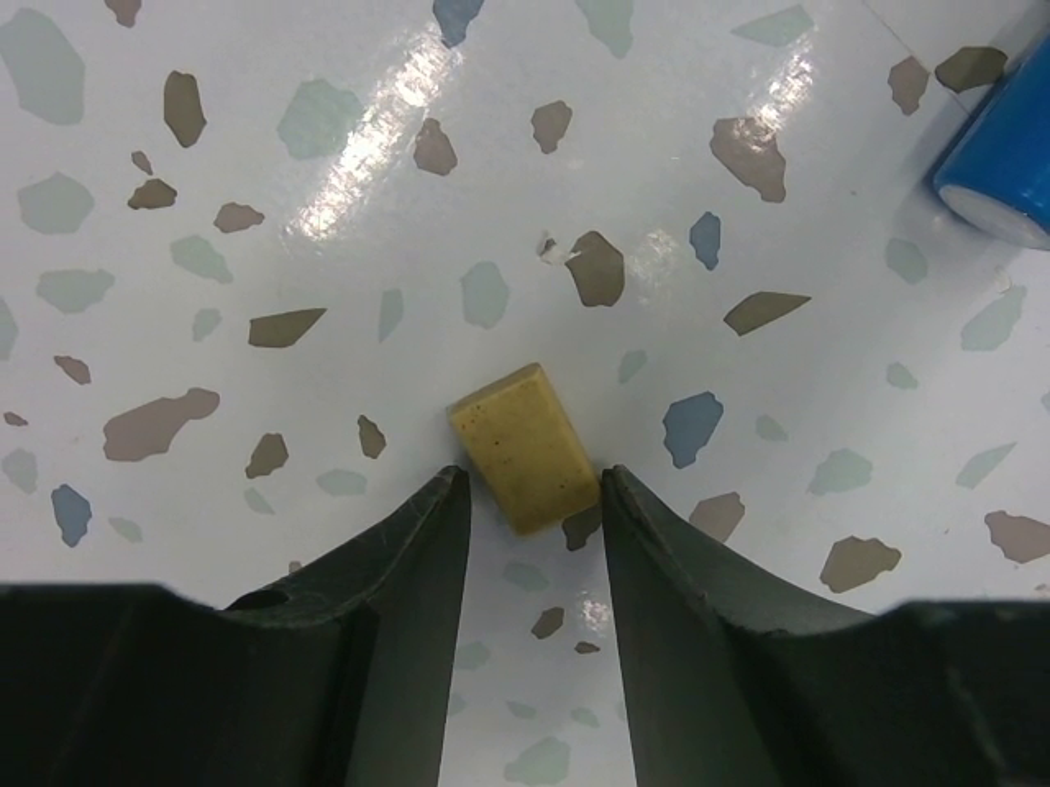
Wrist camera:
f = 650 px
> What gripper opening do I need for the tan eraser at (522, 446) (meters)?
~0.022m
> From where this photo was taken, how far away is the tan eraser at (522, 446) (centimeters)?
~13.8cm
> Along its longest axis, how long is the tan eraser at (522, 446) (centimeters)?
~3.4cm
